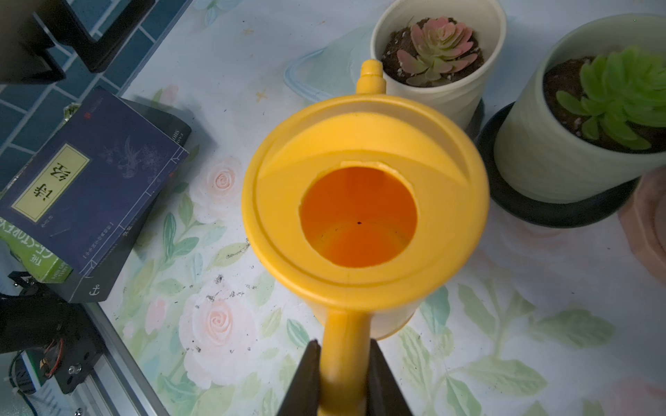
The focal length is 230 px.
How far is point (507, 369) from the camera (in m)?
0.210
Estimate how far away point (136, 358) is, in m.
0.305
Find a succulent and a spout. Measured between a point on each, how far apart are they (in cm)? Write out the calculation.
Succulent: at (440, 42), depth ≈ 19.9 cm
Spout: at (371, 84), depth ≈ 11.2 cm
Offset in the image plane ≈ 10.7 cm
Depth offset = 19.9 − 11.2 = 8.7 cm
Total distance = √(offset in the image plane² + depth offset²) = √(10.7² + 8.7²) = 13.8 cm
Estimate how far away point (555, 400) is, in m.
0.197
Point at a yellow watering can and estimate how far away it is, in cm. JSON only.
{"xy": [338, 159], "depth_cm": 9.3}
